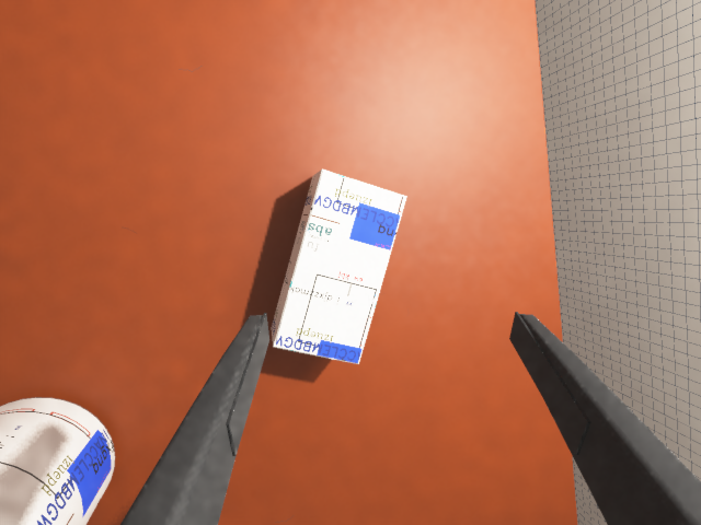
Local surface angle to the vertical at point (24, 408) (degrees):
0
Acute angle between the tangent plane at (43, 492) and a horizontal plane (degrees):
90
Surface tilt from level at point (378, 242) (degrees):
0
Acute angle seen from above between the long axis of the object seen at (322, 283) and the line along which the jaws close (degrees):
74
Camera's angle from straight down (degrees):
14
